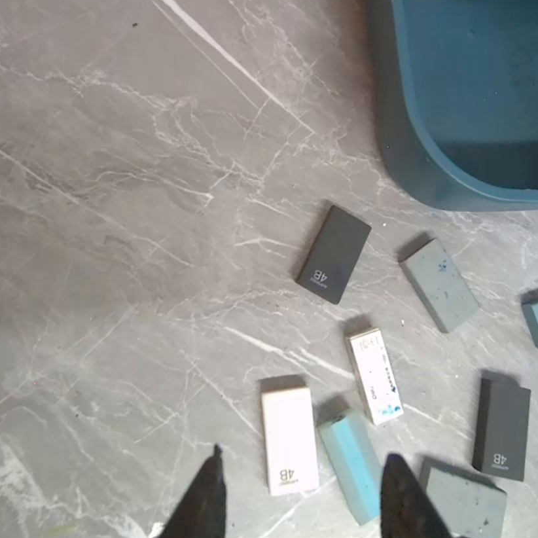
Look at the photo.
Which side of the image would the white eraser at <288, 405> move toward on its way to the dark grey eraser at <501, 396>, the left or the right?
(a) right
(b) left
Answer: (a) right
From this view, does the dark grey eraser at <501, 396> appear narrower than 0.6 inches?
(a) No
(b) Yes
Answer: (a) No
